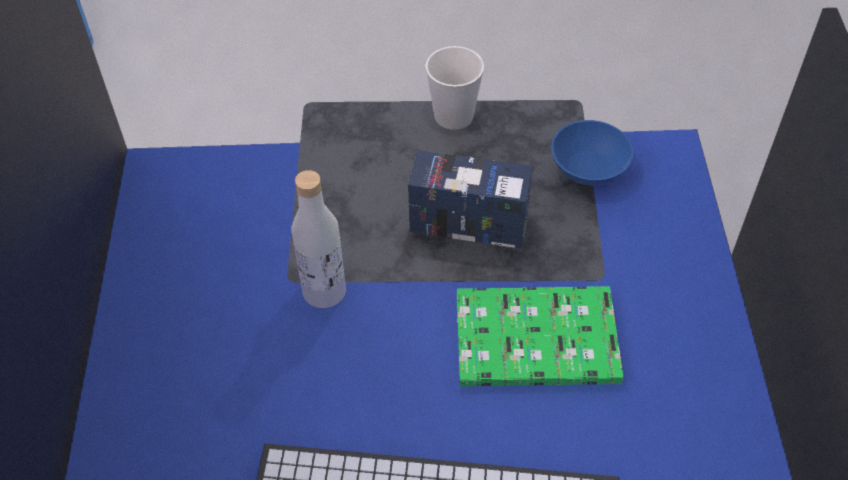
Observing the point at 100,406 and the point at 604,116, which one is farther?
the point at 604,116

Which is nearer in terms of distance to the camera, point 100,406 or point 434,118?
point 100,406

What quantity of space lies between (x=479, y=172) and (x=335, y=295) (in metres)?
0.26

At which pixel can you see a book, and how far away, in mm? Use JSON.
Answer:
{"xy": [537, 336], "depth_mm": 1368}

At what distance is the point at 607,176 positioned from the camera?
1551 mm

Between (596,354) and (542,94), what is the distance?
137.3cm

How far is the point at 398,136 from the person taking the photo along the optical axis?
1613 mm

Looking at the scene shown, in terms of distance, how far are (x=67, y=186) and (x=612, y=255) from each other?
0.74 metres

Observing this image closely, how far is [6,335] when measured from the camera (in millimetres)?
1113

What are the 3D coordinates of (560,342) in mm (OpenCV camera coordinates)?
(179, 134, 1362)

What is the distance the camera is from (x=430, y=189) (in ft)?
4.64

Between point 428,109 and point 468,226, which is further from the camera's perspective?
point 428,109

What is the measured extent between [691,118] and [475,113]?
3.586 ft

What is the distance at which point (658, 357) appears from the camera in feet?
4.48

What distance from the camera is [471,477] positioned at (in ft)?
4.09

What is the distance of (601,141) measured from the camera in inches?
62.21

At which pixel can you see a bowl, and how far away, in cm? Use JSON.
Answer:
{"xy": [591, 152], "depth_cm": 158.2}

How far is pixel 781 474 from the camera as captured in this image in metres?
1.26

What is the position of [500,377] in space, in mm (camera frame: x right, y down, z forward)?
(98, 176, 1331)
